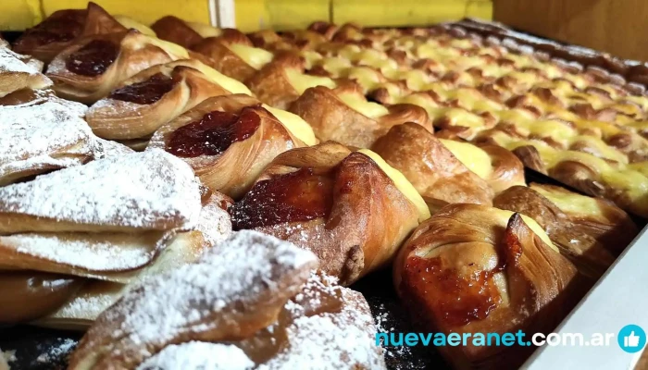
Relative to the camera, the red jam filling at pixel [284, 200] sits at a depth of 30.1 cm.
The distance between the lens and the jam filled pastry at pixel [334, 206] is 29.4 cm.
